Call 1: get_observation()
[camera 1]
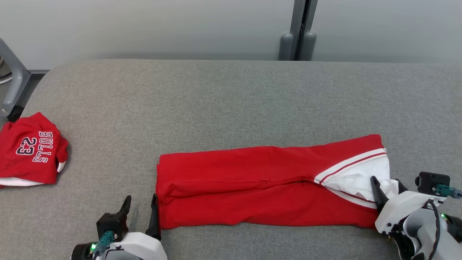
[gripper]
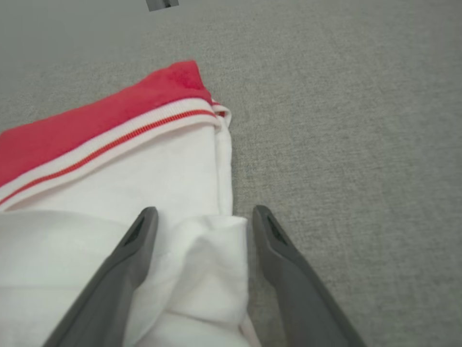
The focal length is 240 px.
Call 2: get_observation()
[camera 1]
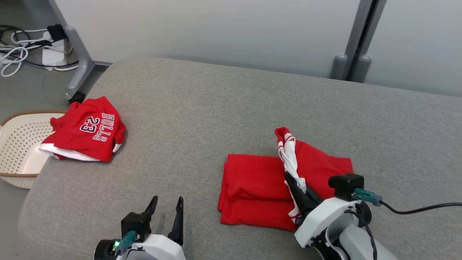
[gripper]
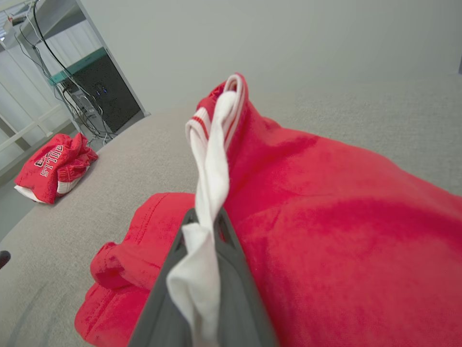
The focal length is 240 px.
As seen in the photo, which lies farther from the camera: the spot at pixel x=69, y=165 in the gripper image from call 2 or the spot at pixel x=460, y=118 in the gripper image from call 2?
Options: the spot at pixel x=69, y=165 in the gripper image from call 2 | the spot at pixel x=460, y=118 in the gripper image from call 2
the spot at pixel x=69, y=165 in the gripper image from call 2
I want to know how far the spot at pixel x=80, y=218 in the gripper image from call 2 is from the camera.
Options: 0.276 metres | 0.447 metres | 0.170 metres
0.276 metres
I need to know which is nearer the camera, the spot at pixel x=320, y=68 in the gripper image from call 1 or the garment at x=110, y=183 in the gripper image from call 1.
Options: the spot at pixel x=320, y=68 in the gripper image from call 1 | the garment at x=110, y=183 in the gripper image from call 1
the garment at x=110, y=183 in the gripper image from call 1
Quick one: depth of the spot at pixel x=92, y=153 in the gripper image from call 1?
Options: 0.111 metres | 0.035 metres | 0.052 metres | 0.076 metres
0.111 metres
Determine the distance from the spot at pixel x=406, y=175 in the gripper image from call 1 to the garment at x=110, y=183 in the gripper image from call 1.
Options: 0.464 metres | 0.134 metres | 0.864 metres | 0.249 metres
0.134 metres
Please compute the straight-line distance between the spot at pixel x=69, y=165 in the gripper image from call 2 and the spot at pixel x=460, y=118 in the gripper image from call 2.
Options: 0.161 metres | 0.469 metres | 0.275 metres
0.469 metres
